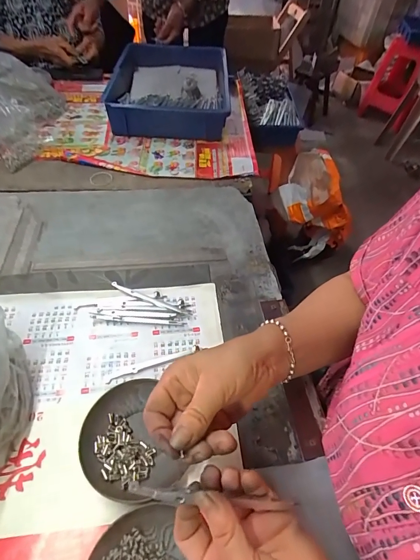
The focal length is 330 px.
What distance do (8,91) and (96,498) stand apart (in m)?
0.848

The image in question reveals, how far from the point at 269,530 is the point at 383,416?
0.118 meters

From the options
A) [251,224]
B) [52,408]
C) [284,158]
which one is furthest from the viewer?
[284,158]

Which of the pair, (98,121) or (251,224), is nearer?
(251,224)

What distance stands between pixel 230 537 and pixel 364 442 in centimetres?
11.8

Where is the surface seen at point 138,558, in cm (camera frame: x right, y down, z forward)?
(-6.1, 23.8, 28.1)

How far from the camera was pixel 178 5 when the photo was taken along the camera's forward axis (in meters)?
1.002

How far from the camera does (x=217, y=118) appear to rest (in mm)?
746

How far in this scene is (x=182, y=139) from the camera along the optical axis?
0.761m

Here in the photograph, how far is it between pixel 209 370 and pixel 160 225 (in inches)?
14.24

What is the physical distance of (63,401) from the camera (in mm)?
373

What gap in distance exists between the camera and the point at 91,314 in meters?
0.447

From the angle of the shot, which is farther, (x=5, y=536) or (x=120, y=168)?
(x=120, y=168)

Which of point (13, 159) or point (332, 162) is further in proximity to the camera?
point (332, 162)

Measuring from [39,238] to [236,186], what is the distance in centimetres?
37.4

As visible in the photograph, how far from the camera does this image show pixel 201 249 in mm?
544

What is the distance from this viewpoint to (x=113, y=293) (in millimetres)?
470

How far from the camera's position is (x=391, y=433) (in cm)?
23.4

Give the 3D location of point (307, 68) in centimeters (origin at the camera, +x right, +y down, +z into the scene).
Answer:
(62.3, -135.8, 211.6)

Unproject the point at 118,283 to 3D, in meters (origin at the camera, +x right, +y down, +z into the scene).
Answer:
(-0.134, 0.006, 0.480)

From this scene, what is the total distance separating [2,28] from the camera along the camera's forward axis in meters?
1.053

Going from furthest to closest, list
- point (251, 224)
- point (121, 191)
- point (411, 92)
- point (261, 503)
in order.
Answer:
point (411, 92) > point (121, 191) > point (251, 224) > point (261, 503)

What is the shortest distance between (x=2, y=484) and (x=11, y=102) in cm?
75.2
